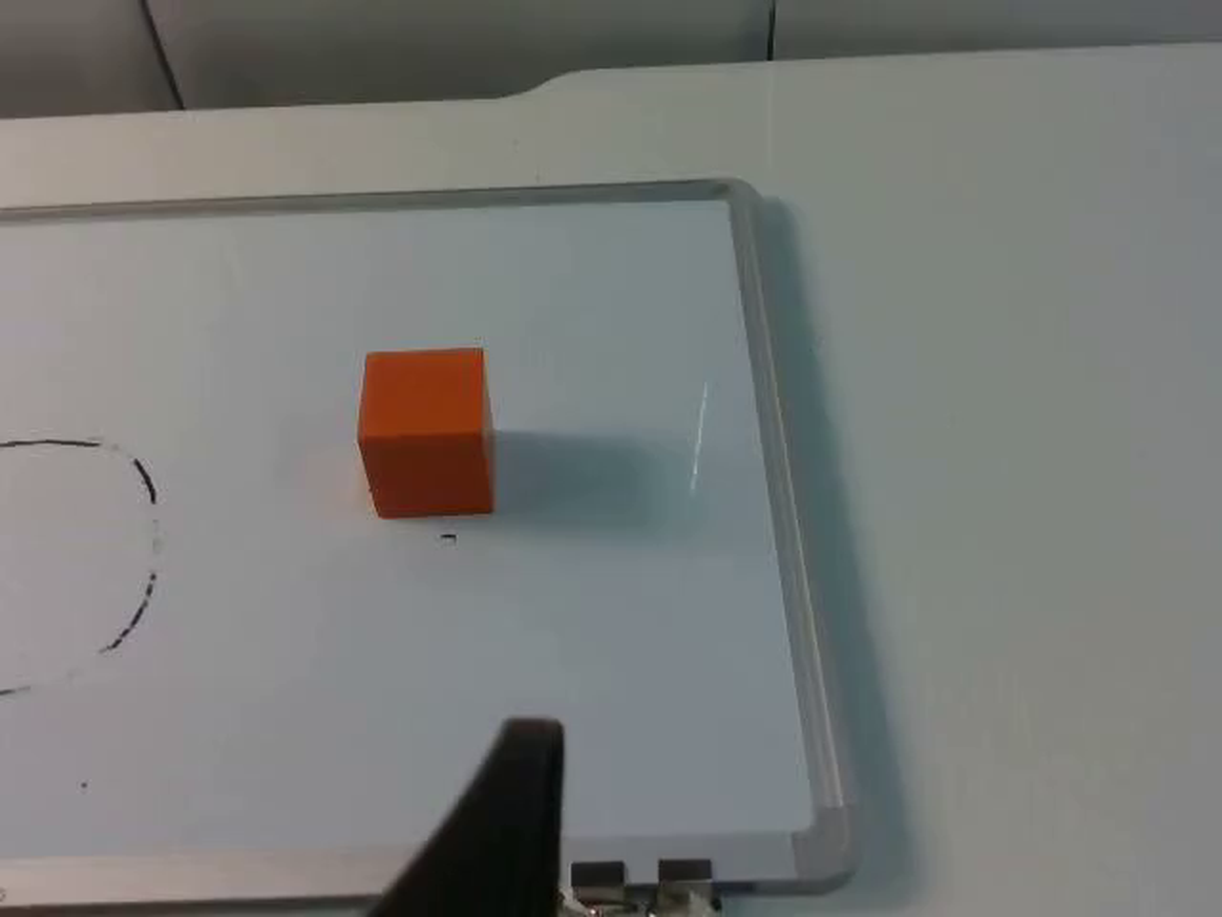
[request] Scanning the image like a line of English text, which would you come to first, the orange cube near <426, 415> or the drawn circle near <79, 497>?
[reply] The drawn circle.
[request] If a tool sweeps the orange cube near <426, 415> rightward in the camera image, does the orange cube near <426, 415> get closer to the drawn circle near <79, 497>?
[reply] No.
